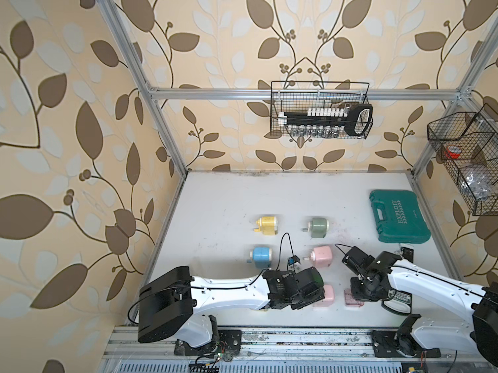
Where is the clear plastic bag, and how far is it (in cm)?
(472, 182), 71.4 cm
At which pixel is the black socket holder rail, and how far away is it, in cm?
(356, 118), 84.4 cm
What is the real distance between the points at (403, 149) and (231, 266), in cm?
93.8
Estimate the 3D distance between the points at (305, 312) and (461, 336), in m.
0.445
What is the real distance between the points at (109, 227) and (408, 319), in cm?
92.8
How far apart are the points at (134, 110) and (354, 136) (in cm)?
81.3
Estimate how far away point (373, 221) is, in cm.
104.2
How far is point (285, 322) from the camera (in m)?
0.800
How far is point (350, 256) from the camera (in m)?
0.692
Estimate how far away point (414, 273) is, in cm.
54.6
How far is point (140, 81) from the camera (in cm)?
88.5
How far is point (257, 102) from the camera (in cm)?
97.3
